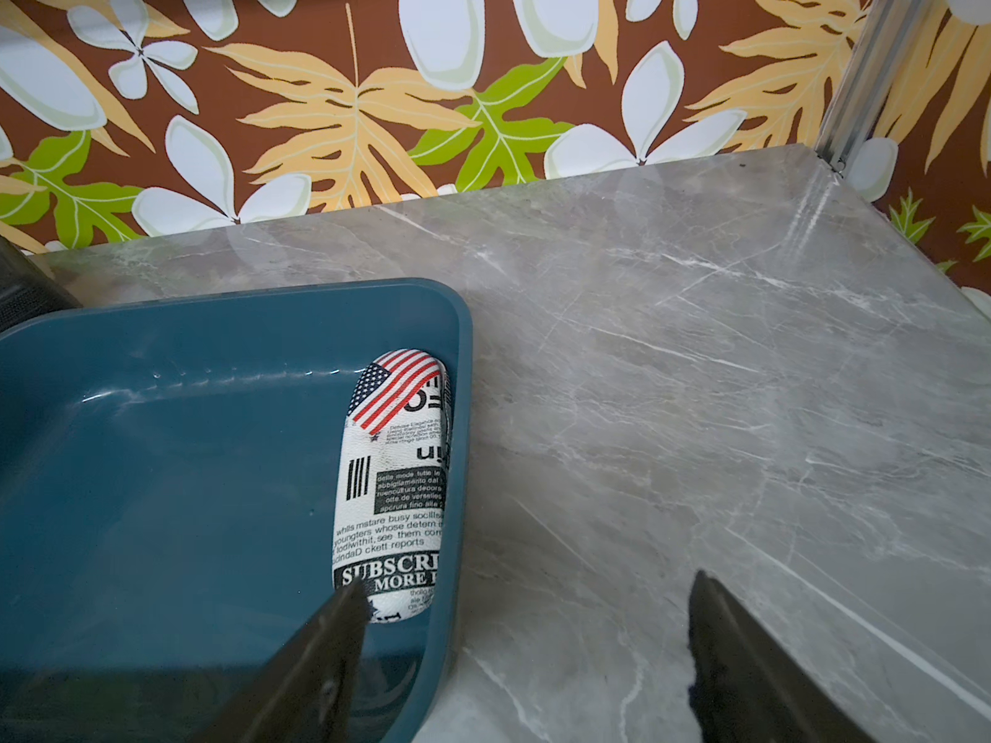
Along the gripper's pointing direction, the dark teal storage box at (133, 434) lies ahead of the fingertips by 19 cm.
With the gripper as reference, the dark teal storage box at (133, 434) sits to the left.
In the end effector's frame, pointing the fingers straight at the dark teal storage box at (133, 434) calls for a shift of 29 cm left and 9 cm down.
